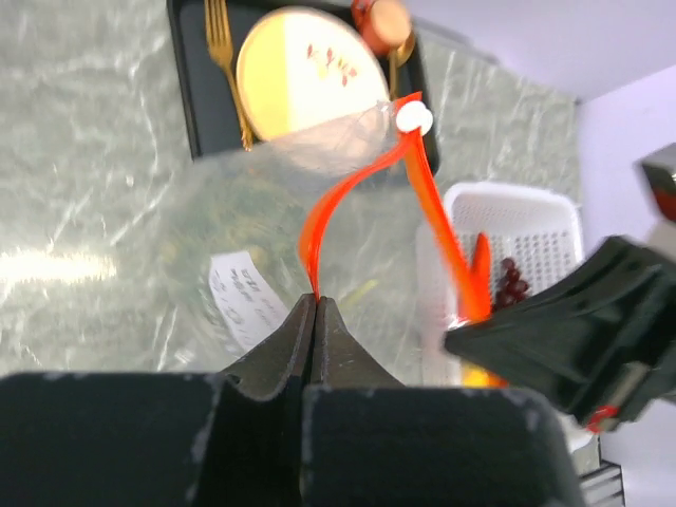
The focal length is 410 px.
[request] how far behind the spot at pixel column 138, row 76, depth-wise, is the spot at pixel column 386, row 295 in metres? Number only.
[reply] 0.123
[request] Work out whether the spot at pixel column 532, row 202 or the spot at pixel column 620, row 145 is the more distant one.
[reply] spot at pixel column 620, row 145
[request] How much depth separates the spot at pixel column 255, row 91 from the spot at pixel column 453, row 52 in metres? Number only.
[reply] 0.179
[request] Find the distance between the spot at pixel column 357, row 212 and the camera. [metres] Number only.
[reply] 0.542
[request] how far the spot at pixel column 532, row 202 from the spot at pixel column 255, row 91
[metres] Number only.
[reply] 0.393
